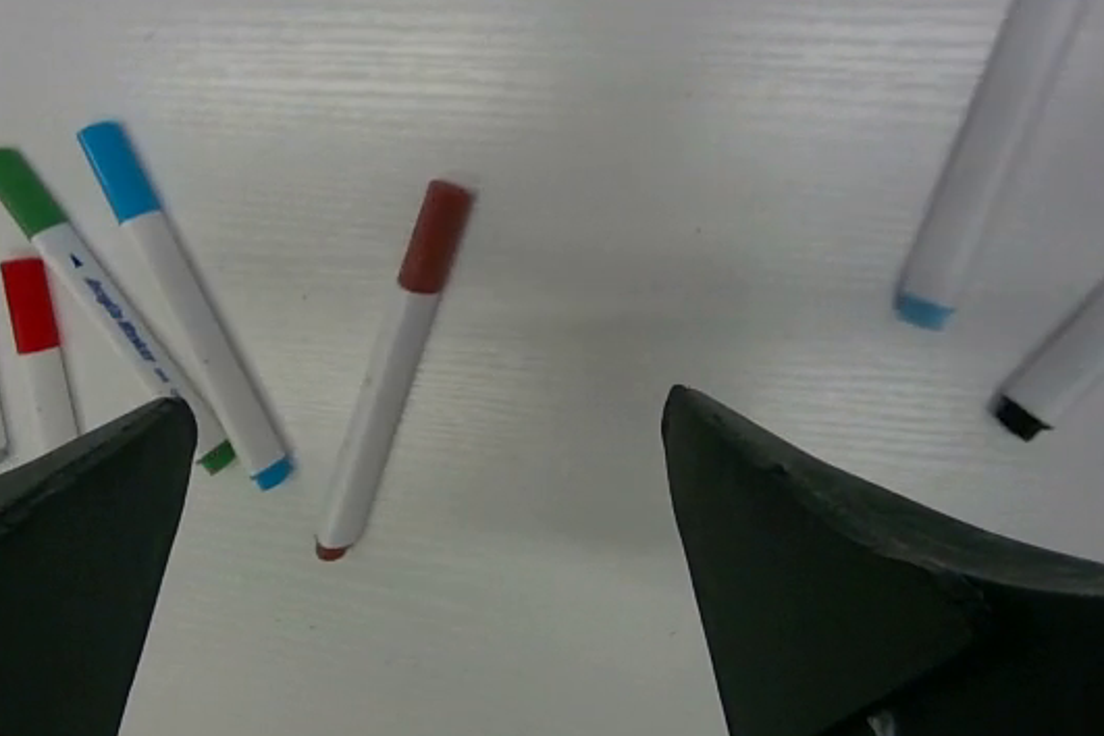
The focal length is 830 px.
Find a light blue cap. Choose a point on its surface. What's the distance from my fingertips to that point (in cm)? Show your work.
Where the fingertips would meet: pixel (426, 413), depth ≈ 14.9 cm
Light blue cap: pixel (121, 175), depth ≈ 24.3 cm
Ahead = object depth − fingertip depth = 24.3 − 14.9 = 9.4 cm
Right of the fingertips ≈ -9.4 cm
Down from the fingertips ≈ -5.8 cm
Straight-line distance = √(ahead² + right² + down²) = √(9.4² + (-9.4)² + (-5.8)²) = 14.5 cm
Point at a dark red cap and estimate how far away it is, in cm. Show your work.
Location: (23, 275)
Edge pixels: (21, 259), (39, 349)
Apparent span = √((39 − 21)² + (349 − 259)²) = 92 px
Physical span ≈ 2.9 cm
Depth = focal length × physical span ÷ apparent span = 830 × 2.9 ÷ 92 = 26.2 cm
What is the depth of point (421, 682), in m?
0.265
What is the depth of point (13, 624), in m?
0.090
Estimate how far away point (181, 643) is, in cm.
28.2
